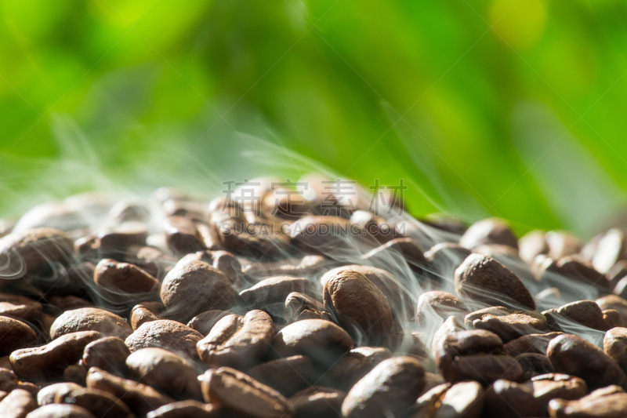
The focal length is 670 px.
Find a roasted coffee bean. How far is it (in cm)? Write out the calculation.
Position in the image: (51, 357)
Opposite edges: (15, 372), (101, 335)
Apparent size = sqrt((101 - 15)^2 + (372 - 335)^2) = 94 px
Physical size: about 1.2 cm
Depth = focal length * physical size / apparent size = 670 * 1.2 / 94 = 8.6 cm
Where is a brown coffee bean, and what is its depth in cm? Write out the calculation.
Position in the image: (243, 394)
Opposite edges: (202, 379), (293, 414)
Apparent size = sqrt((293 - 202)^2 + (414 - 379)^2) = 97 px
Physical size: about 1.1 cm
Depth = focal length * physical size / apparent size = 670 * 1.1 / 97 = 7.6 cm
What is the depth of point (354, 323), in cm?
9.3
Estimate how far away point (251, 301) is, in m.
0.100
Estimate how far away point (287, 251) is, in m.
0.118
